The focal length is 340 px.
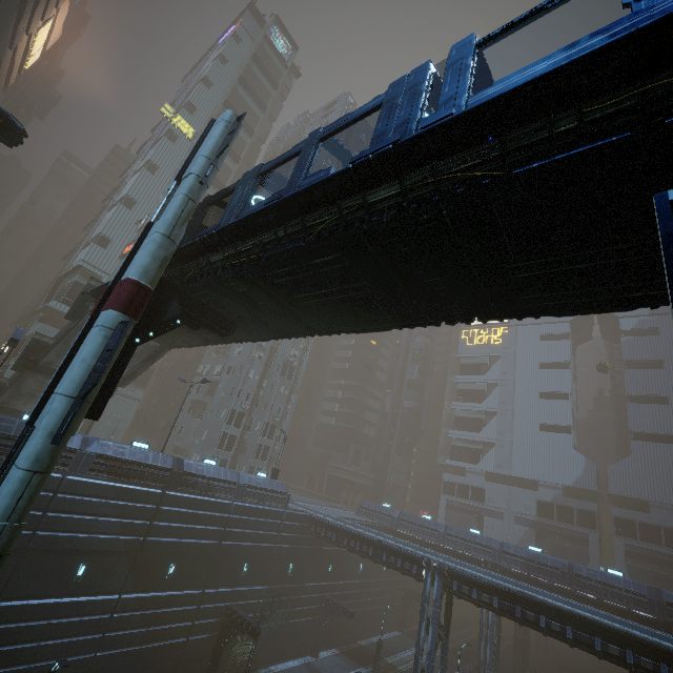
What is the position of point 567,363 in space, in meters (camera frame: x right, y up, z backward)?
(43.00, -5.00, -62.69)

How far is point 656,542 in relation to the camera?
46156mm

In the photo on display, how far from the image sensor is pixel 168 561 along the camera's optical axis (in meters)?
23.1

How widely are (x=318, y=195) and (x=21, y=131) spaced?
1829 centimetres

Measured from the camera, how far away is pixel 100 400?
10.0 meters

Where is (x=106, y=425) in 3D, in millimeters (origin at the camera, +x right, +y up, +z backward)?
(-25392, -9820, -37188)

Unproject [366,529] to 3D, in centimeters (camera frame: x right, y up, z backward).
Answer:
(283, -1825, -3183)

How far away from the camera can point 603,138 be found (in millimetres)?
4480

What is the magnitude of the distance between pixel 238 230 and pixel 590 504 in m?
65.9

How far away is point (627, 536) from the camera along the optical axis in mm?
48000

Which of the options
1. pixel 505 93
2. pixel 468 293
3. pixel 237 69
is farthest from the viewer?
pixel 237 69

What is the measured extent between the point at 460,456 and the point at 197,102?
7481 centimetres

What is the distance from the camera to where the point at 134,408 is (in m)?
39.4

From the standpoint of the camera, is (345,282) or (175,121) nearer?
(345,282)

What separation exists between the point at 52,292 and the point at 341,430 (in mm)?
48657

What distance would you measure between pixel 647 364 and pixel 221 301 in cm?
7063

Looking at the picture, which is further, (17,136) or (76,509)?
(76,509)

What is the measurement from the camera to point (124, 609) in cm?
2070

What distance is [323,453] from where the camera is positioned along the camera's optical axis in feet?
212

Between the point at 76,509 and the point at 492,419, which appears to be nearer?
the point at 76,509

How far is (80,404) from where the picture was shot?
856 cm

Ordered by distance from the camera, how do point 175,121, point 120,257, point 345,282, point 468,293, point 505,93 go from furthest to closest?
point 175,121 > point 120,257 > point 345,282 > point 468,293 > point 505,93

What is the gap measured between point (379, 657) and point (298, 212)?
140 ft
